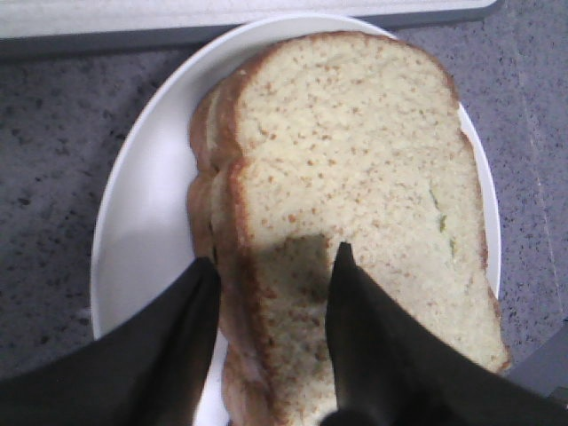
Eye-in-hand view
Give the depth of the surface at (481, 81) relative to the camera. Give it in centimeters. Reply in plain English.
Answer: Along the camera's viewing axis, the surface at (481, 81) is 24.4 centimeters out.
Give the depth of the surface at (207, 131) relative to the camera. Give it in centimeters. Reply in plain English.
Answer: Along the camera's viewing axis, the surface at (207, 131) is 13.6 centimeters out.
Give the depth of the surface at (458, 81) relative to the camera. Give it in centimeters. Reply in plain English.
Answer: Along the camera's viewing axis, the surface at (458, 81) is 23.3 centimeters out.
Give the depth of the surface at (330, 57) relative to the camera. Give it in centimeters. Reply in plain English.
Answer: Along the camera's viewing axis, the surface at (330, 57) is 14.1 centimeters out.
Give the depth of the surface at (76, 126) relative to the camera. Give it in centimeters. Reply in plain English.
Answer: Along the camera's viewing axis, the surface at (76, 126) is 13.5 centimeters out.
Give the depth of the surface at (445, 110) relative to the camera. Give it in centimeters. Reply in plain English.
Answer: Along the camera's viewing axis, the surface at (445, 110) is 16.7 centimeters out.
